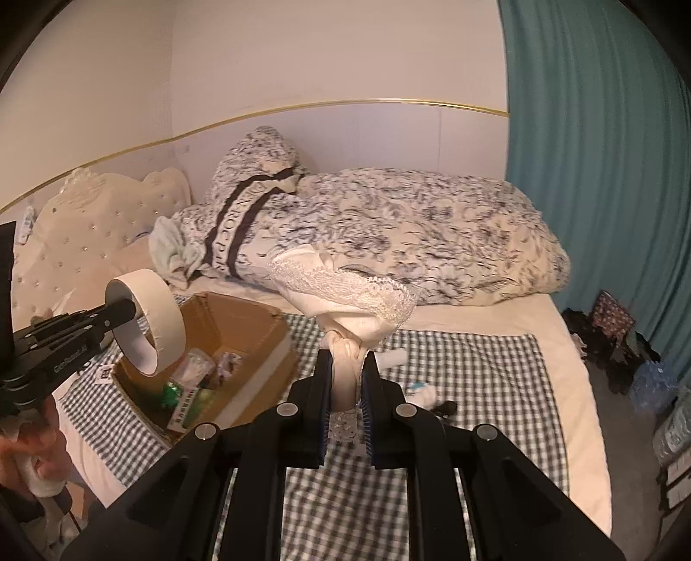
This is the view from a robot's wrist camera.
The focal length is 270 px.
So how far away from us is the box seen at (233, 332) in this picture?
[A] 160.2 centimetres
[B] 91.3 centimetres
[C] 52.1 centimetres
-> C
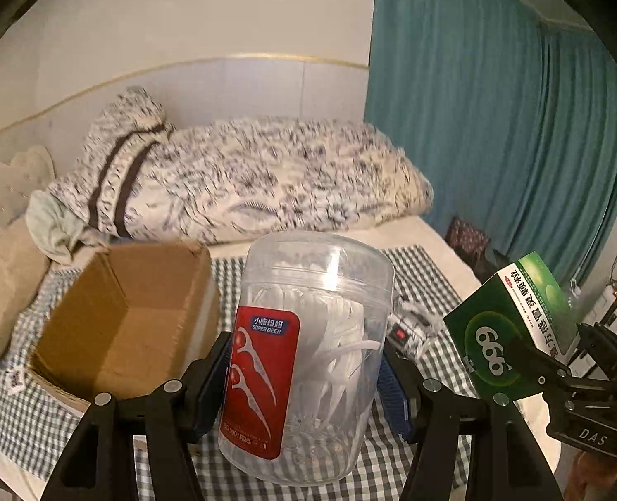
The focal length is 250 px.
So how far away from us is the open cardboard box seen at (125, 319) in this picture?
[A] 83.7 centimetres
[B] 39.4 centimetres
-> B
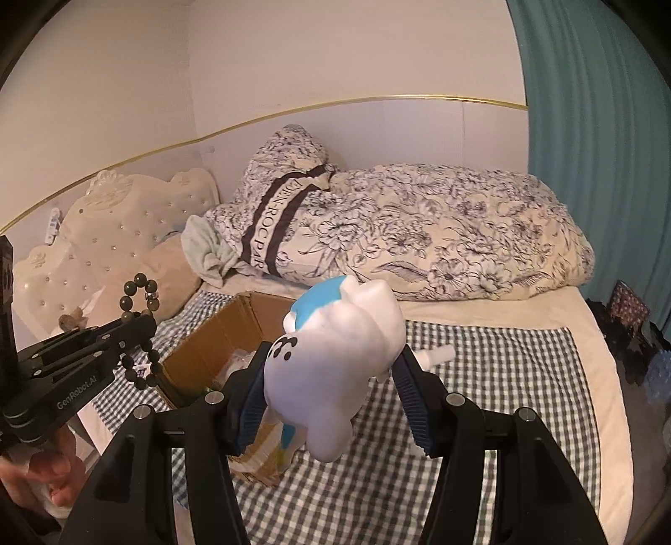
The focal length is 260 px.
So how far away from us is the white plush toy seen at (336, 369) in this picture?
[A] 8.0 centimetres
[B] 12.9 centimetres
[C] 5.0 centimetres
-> A
